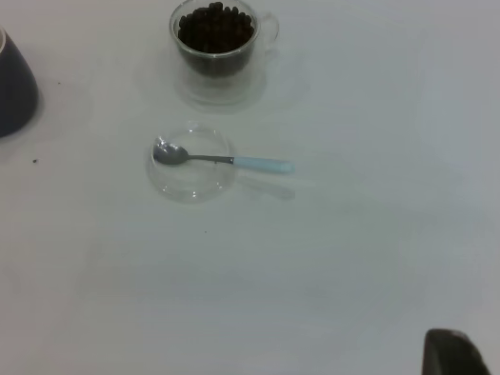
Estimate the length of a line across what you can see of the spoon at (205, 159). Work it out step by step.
Physical span ≈ 12.5 cm
Edges: (152, 149), (280, 173)
Span in the image = sqrt((280 - 152)^2 + (173 - 149)^2) = 130 px
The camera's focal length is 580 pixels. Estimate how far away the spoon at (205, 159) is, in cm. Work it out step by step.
Distance from the camera = focal length * physical span / span in the image = 580 * 12.5 / 130 = 55.8 cm
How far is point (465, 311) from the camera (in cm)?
49.0
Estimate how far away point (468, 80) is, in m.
0.631
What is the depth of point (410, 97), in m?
0.616
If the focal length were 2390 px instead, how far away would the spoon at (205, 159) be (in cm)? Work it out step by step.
Distance from the camera = focal length * physical span / span in the image = 2390 * 12.5 / 130 = 229.8 cm
